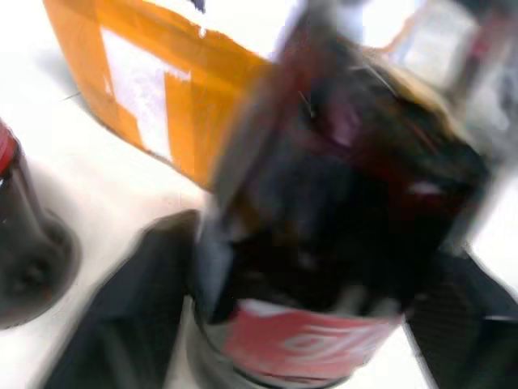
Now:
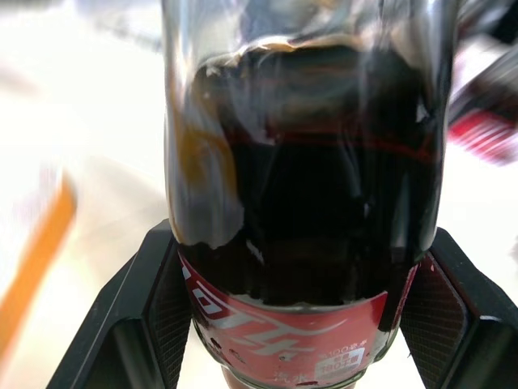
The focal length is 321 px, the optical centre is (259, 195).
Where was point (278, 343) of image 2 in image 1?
moved
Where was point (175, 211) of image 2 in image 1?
moved
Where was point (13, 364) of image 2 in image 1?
out of view
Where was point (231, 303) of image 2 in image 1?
moved
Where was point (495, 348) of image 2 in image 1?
on the gripper
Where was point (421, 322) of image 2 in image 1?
on the gripper
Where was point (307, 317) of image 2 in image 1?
moved
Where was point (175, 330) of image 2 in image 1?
on the gripper
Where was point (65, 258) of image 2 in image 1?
out of view
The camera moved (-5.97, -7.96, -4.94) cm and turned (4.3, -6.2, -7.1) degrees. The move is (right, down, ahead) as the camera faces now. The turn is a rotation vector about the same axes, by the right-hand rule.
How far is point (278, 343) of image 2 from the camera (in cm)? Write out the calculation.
Same point in image 1: it moved, so can't triangulate
Depth by eye: about 6.1 cm
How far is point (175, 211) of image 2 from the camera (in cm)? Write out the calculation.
Same point in image 1: it moved, so can't triangulate
Depth by eye: about 6.1 cm
